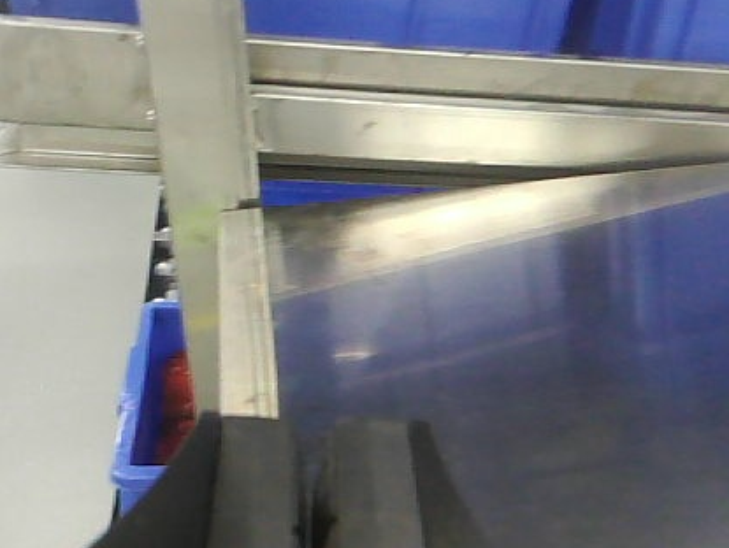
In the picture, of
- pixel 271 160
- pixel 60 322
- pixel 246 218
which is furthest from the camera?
pixel 60 322

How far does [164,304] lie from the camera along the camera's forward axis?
40.20 inches

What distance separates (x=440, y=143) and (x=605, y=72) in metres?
0.14

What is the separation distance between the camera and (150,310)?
1008 mm

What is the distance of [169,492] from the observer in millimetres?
95

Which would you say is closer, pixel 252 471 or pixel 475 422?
pixel 252 471

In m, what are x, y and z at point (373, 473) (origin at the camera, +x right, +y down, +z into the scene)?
(0.001, 0.023, 0.102)

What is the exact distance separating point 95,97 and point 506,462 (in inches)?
15.38

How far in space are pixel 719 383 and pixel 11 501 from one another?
4.309 feet

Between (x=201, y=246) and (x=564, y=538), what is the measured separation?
0.36m

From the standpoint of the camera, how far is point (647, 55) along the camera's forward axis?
0.69m

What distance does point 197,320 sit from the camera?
603mm

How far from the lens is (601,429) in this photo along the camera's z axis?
0.35 metres

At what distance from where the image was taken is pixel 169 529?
0.09 m

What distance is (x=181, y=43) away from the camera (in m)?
0.53

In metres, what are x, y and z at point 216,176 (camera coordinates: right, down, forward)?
(-0.097, -0.064, 0.567)

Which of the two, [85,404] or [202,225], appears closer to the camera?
[202,225]

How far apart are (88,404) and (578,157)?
1.30 metres

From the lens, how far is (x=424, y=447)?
11.1cm

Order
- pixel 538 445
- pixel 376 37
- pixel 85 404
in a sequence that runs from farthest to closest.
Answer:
pixel 85 404 > pixel 376 37 > pixel 538 445

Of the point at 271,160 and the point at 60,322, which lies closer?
the point at 271,160

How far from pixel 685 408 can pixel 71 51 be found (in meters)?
0.43

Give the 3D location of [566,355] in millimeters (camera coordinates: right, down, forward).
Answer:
(90, 37, 401)
